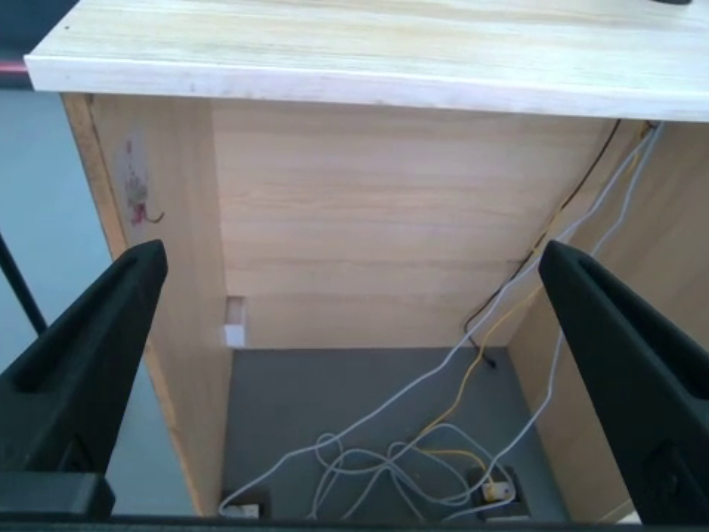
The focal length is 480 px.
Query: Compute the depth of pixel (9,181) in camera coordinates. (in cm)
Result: Roughly 163.8 centimeters from the viewpoint.
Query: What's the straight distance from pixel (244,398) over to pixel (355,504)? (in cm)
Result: Roughly 34.8 centimeters.
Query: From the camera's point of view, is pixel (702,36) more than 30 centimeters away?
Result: Yes.
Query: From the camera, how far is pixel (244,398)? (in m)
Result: The camera is 1.178 meters from pixel (244,398).
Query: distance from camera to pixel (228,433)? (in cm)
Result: Its depth is about 111.8 centimeters.
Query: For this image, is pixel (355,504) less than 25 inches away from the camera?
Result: No.
